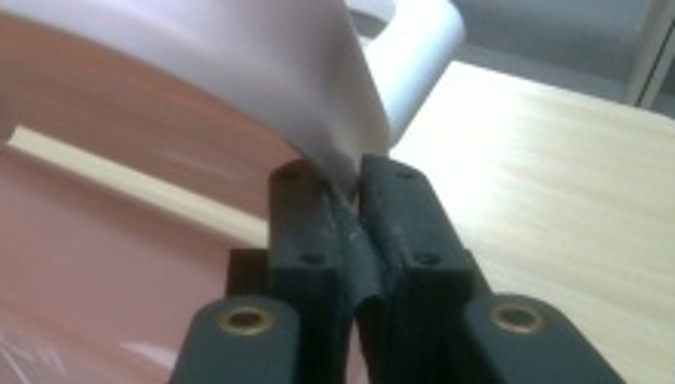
The point at (437, 327) and the point at (458, 145): which is further from the camera? Reply in plain English.
the point at (458, 145)

Depth estimate for the point at (397, 216), please. Give it in inches. Reply in plain English.
Its depth is about 3.5 in.

What's the range from the camera to the point at (477, 19)? Give it in inches. Reply in plain English.
The depth is 78.3 in.

Please identify which of the point at (483, 78) and the point at (154, 222) is nearest the camera. Reply in plain English.
The point at (154, 222) is closer.

Report the depth value at the point at (461, 314). Give it in inches. Reply in plain English.
Around 2.9 in.

How far from the point at (477, 19) is the point at (397, 216)? Give it in inches. Reply in plain English.
79.0 in

Distance of the point at (461, 314) relative to the point at (458, 145)? Give it in inches. Reply in plain English.
It's about 16.4 in.

